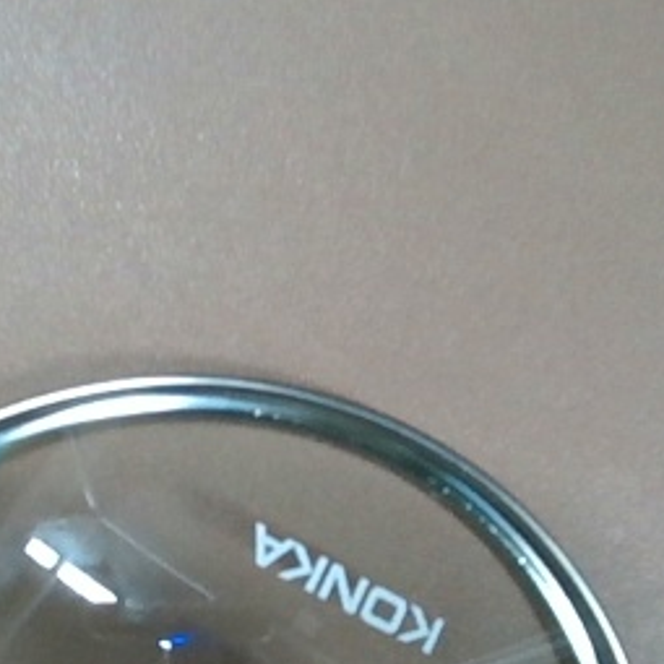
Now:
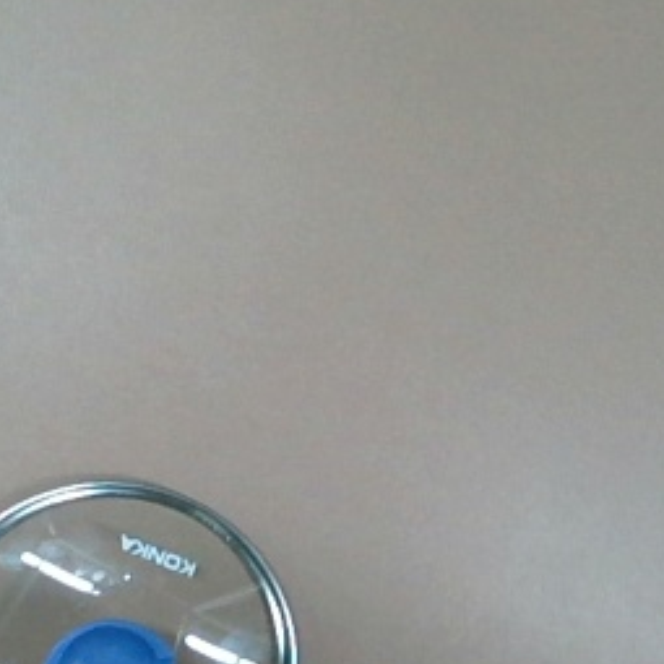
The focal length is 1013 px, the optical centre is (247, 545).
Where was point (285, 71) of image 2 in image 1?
out of view
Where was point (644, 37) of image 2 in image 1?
out of view
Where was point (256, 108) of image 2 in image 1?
out of view
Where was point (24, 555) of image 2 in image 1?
[4, 549]
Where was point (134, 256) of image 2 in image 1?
out of view
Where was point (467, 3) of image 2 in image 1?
out of view
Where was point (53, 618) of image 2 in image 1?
out of view
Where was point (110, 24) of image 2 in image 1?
out of view
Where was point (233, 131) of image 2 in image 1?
out of view
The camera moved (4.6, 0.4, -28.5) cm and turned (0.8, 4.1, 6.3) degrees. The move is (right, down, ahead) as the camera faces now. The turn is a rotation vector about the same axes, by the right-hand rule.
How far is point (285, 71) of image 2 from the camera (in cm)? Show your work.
In image 1: out of view, so can't triangulate
Depth ≈ 44.6 cm
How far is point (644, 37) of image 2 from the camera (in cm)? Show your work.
In image 1: out of view, so can't triangulate
Depth ≈ 46.7 cm
